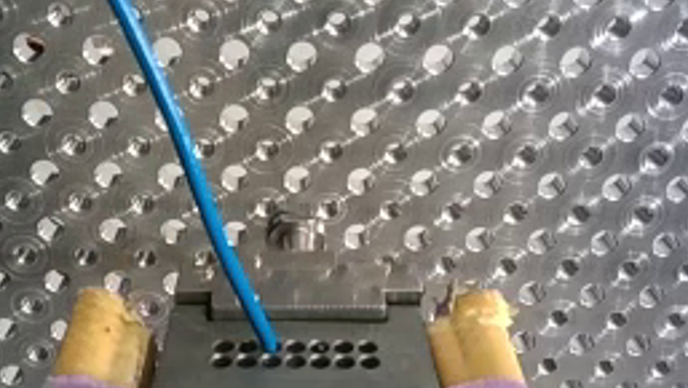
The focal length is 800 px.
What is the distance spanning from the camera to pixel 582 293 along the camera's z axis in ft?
0.918

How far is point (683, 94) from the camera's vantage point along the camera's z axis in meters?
0.250

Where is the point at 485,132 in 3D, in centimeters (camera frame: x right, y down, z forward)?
(4.3, -1.9, 25.1)

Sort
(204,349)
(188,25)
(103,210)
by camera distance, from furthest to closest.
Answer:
1. (103,210)
2. (188,25)
3. (204,349)

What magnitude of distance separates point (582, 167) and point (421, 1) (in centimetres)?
7.5

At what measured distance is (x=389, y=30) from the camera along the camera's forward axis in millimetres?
235

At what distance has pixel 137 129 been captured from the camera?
242mm

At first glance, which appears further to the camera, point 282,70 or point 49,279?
point 49,279

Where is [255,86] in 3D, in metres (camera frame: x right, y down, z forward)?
(-0.026, -0.032, 0.239)

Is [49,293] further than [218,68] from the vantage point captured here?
Yes

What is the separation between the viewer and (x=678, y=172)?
0.262 metres

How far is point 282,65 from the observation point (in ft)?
0.777

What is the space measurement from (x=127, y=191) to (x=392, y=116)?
0.086 m

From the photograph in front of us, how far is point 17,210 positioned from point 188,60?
0.076 metres

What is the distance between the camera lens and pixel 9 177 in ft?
0.809

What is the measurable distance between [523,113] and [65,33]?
0.138m

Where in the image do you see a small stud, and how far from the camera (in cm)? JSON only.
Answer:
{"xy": [290, 226], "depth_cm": 25.5}

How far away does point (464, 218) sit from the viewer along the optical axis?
26.3cm

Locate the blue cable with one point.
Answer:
(167, 116)
